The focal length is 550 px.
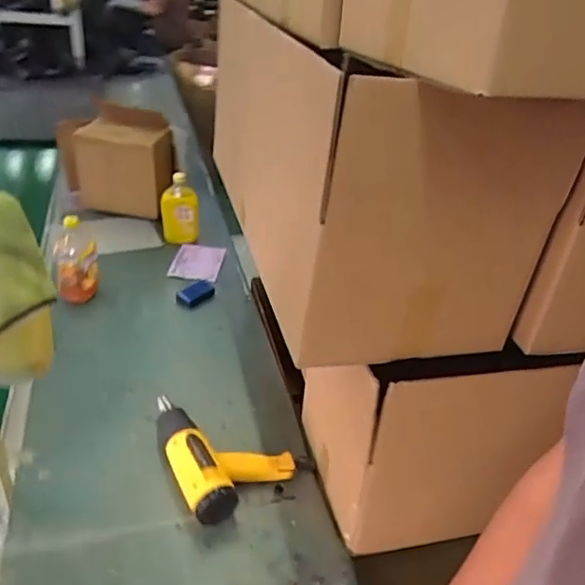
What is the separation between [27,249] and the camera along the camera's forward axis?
2.177 feet

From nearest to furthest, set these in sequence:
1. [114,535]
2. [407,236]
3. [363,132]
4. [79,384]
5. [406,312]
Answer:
[363,132]
[407,236]
[406,312]
[114,535]
[79,384]

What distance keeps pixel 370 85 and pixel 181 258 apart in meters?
1.06

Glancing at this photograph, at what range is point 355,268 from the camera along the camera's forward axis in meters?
0.62

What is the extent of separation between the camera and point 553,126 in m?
0.58

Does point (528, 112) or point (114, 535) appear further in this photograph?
point (114, 535)

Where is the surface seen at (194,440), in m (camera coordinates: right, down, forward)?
(-0.161, 0.245, 0.914)

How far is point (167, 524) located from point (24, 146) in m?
1.85

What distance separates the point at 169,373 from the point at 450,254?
678 millimetres

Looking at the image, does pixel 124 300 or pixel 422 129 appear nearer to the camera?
pixel 422 129

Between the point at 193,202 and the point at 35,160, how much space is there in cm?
111.2

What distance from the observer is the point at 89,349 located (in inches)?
42.90

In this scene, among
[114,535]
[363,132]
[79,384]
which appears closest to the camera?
[363,132]

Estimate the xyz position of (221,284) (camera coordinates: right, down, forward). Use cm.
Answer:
(-18.3, -2.0, 141.6)

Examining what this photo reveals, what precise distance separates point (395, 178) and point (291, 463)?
22.52 inches

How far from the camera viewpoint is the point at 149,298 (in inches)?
50.51

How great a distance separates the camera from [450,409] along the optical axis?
709mm

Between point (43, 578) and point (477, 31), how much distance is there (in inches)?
34.19

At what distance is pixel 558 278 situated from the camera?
27.48 inches

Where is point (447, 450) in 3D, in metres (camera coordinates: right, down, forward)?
(0.207, 0.212, 0.739)

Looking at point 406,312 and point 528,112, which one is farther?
point 406,312

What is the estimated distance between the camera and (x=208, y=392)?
3.660ft

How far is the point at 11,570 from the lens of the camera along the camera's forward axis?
2.525ft
